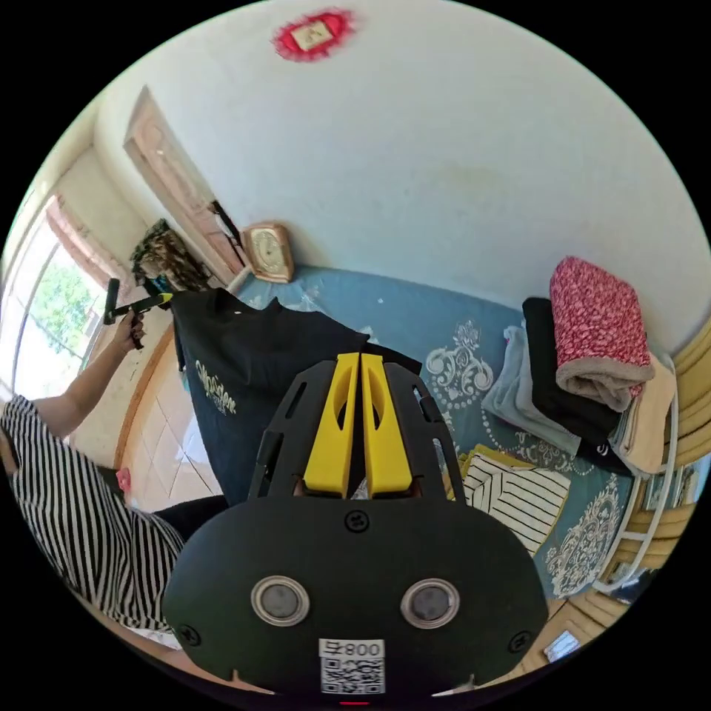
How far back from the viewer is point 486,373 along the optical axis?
2.154 feet

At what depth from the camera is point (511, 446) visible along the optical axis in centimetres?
53.6

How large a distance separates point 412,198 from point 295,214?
0.580 metres

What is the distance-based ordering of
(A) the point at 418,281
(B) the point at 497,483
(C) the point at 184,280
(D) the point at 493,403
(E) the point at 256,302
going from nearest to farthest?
(B) the point at 497,483, (D) the point at 493,403, (A) the point at 418,281, (E) the point at 256,302, (C) the point at 184,280

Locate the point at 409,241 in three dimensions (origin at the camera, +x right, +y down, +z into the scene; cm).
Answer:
(20.5, -47.5, 72.2)

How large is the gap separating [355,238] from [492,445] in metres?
0.983

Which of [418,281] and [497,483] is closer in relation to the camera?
[497,483]

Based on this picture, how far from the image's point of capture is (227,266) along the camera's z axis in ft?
6.848

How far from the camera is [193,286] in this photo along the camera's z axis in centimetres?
188.2

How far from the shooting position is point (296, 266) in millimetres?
1195

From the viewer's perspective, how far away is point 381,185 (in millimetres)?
558

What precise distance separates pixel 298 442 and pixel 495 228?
2.549 ft

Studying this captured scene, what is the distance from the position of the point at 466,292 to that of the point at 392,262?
0.356m

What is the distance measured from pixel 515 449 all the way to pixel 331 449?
74.5 centimetres

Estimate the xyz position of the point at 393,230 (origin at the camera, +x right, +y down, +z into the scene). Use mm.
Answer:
(140, -513, 712)

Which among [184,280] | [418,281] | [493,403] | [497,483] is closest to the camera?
[497,483]

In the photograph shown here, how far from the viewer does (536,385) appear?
1.226 ft

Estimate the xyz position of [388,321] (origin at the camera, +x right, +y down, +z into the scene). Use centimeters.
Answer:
(12.9, -17.2, 85.7)

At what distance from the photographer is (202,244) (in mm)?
1668

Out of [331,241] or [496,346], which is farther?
[331,241]

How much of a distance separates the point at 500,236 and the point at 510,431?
0.643 meters

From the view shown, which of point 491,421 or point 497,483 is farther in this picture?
point 491,421

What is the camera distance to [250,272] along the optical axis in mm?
1264
